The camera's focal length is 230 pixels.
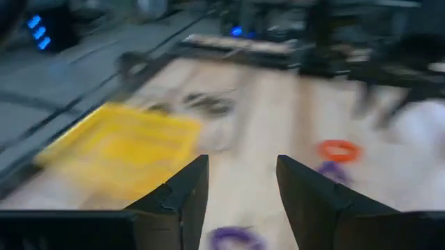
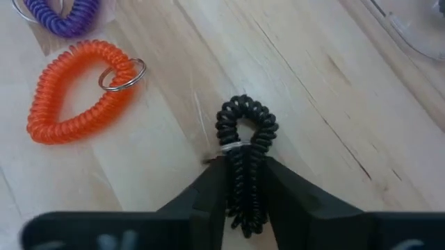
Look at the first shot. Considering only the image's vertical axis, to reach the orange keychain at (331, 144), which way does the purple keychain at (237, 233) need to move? up
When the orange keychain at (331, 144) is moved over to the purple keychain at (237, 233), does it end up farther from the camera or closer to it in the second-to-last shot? closer
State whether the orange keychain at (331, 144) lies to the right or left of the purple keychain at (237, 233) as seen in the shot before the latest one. right
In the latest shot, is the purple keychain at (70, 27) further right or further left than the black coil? left
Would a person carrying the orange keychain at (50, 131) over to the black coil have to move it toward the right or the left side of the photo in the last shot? right
